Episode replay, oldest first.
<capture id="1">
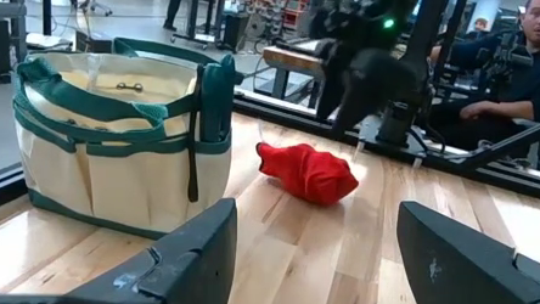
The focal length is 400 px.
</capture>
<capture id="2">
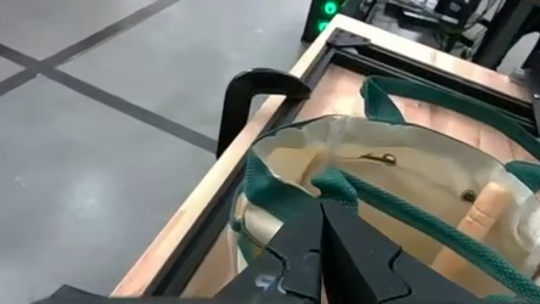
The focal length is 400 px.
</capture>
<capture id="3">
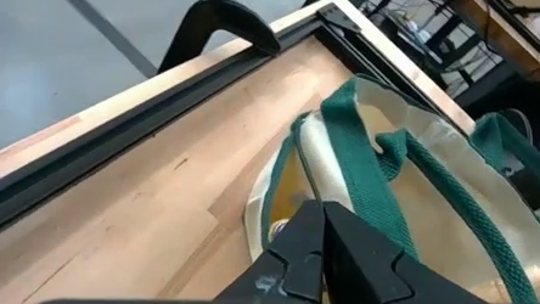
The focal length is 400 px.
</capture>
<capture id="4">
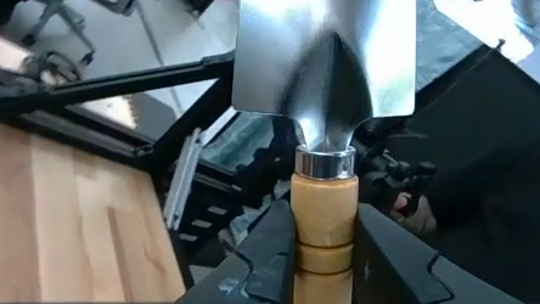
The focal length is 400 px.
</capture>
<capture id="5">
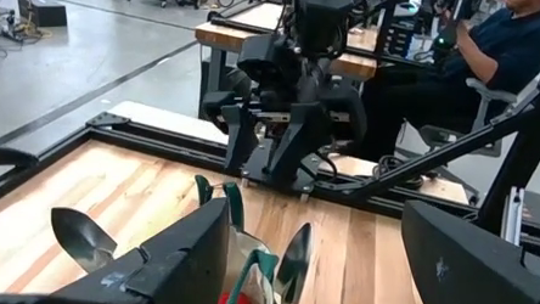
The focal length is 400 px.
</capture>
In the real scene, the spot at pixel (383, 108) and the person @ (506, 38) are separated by fifty-three centimetres, point to point.
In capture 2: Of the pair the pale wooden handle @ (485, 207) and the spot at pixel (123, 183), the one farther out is the spot at pixel (123, 183).
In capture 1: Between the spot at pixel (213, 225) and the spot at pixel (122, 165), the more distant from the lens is the spot at pixel (122, 165).
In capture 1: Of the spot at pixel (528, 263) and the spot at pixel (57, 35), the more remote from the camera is the spot at pixel (57, 35).
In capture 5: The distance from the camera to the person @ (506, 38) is one hundred forty-six centimetres.
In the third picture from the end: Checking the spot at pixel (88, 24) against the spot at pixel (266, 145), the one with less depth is the spot at pixel (266, 145).
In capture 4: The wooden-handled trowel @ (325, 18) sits nine centimetres from the camera.
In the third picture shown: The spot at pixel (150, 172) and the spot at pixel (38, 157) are eight centimetres apart.
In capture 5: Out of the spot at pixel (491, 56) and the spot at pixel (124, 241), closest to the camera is the spot at pixel (124, 241).
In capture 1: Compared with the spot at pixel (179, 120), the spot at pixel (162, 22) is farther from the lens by four hundred twenty-four centimetres.
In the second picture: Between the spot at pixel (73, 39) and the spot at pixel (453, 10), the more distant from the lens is the spot at pixel (453, 10).
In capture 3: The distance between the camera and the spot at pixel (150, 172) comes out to twenty-nine centimetres.
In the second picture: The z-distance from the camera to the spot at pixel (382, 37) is sixty-seven centimetres.
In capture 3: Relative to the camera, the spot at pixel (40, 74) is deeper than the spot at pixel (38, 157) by one hundred five centimetres.
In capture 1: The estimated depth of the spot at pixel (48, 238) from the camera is thirty-six centimetres.
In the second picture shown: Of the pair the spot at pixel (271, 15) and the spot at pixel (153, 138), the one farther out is the spot at pixel (271, 15).
